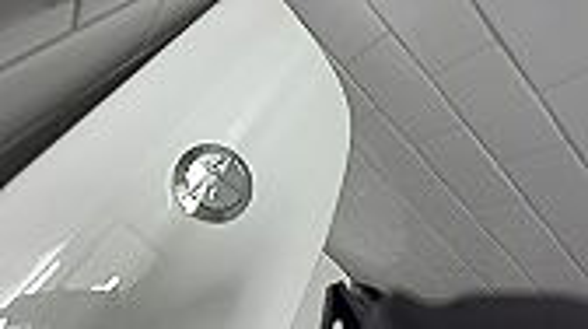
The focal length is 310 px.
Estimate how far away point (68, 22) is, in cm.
16.1
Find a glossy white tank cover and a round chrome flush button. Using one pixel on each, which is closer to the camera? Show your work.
Glossy white tank cover: at (141, 267), depth ≈ 18.5 cm
Round chrome flush button: at (211, 176), depth ≈ 22.4 cm
Compare the depths: 18.5 < 22.4
Closer to the camera: glossy white tank cover
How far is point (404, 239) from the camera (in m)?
0.612
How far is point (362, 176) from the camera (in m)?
0.536
